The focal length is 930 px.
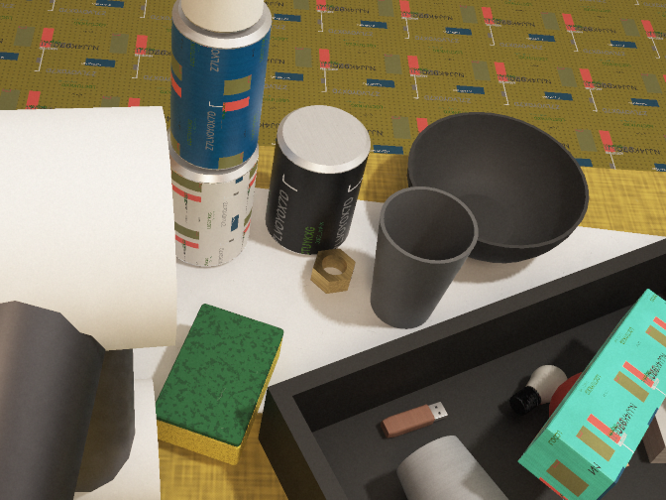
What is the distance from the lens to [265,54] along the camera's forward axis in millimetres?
624

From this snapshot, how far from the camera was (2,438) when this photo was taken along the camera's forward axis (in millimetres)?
233

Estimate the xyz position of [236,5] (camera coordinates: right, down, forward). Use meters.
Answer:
(-0.060, -0.151, 0.576)

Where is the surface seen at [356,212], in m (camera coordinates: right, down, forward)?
(0.021, -0.033, 0.829)

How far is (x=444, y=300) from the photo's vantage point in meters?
0.783

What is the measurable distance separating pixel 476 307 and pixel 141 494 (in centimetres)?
38.8

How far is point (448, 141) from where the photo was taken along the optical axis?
848 millimetres

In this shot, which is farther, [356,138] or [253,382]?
[356,138]

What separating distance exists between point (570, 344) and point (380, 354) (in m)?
0.201

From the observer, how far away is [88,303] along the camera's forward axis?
24.3cm

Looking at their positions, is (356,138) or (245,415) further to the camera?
(356,138)

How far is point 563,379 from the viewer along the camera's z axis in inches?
28.18

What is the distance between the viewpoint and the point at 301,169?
710mm

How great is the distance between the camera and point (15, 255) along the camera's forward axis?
233 mm

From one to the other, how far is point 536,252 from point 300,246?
19.2 cm

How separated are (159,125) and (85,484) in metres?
0.254
